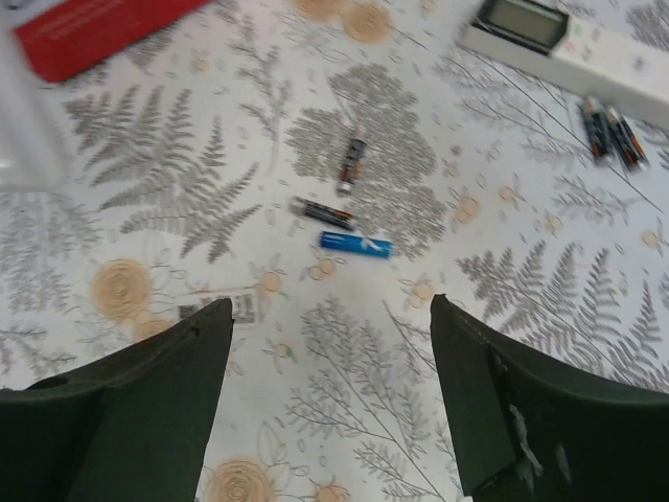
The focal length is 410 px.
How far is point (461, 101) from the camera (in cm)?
26.2
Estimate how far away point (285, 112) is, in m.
0.269
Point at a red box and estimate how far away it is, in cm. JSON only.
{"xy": [73, 36], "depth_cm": 25.6}
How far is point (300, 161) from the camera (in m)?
0.265
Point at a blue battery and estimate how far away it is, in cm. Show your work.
Position in the image: (330, 241)
Endpoints: (320, 238), (391, 250)
Apparent span = √((391 - 320)² + (250 - 238)²) = 72 px
Actual span ≈ 4.3 cm
Depth = focal length × actual span / apparent span = 410 × 4.3 / 72 = 24.5 cm
